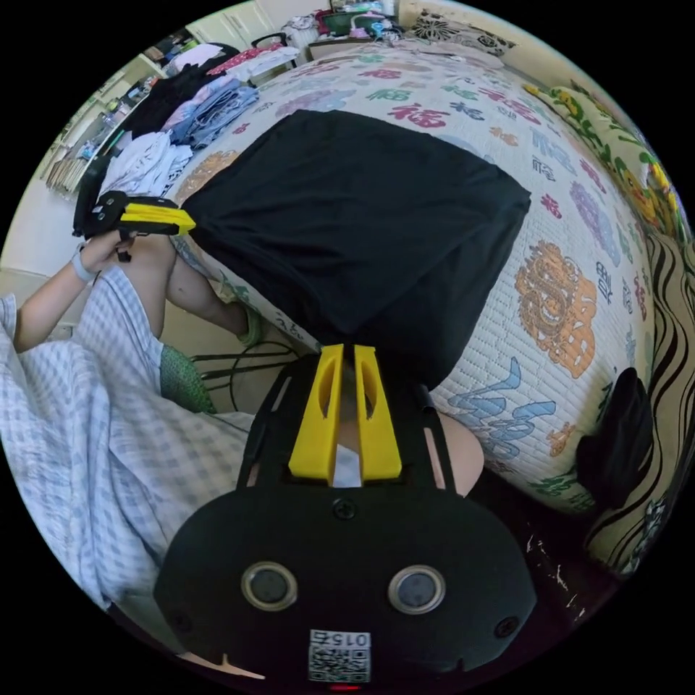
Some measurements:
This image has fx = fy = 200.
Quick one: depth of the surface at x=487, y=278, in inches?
I'd estimate 6.8 inches.
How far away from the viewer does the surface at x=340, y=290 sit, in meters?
Depth: 0.205 meters.
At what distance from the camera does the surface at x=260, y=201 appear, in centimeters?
The surface at x=260, y=201 sits about 21.3 centimeters away.
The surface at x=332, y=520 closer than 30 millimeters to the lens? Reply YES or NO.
NO
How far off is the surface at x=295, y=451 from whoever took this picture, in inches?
Close to 2.5 inches.
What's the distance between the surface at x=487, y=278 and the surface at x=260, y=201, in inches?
It comes to 11.6 inches.
